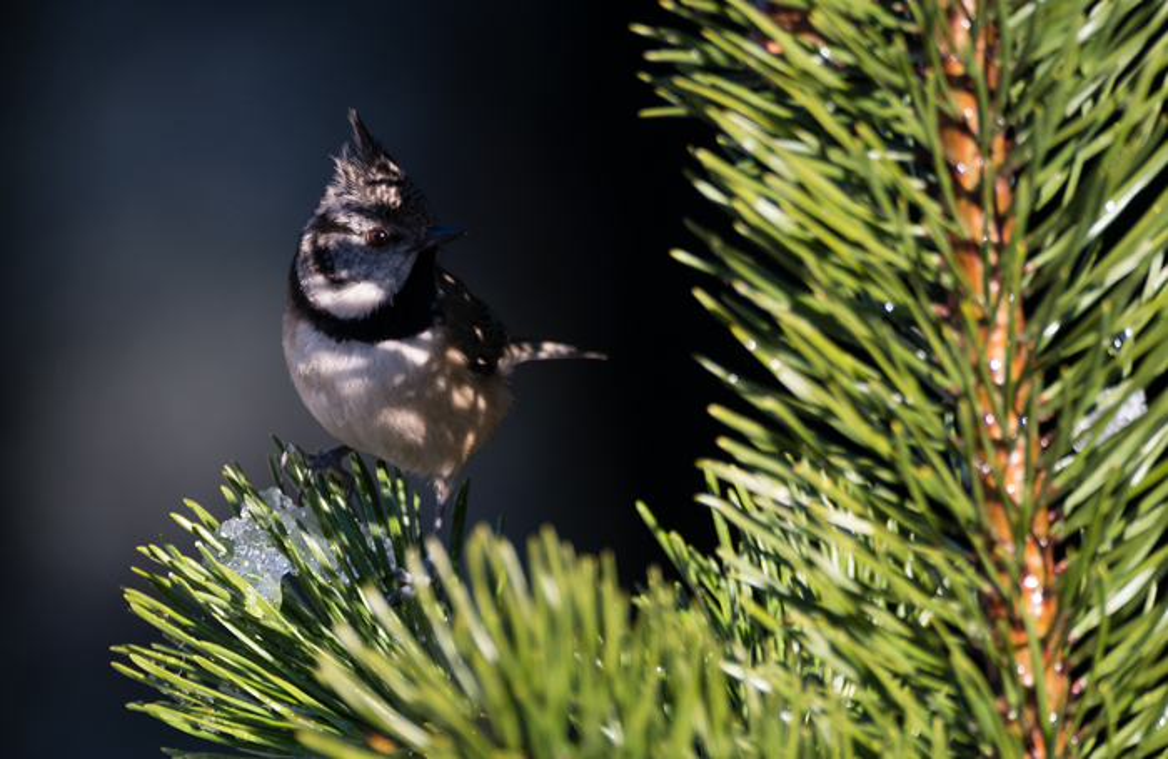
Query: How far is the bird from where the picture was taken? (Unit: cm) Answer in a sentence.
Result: From the lens, the bird is about 30.0 cm away.
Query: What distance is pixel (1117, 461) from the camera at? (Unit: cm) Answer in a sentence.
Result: Pixel (1117, 461) sits 13.6 cm from the camera.
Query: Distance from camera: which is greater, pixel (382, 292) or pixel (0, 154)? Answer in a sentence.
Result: Of pixel (382, 292) and pixel (0, 154), the camera is farther from pixel (0, 154).
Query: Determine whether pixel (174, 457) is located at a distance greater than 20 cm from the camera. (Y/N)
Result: Y
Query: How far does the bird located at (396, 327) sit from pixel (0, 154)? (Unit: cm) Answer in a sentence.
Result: The Euclidean distance from pixel (0, 154) to the bird located at (396, 327) measures 13.6 cm.
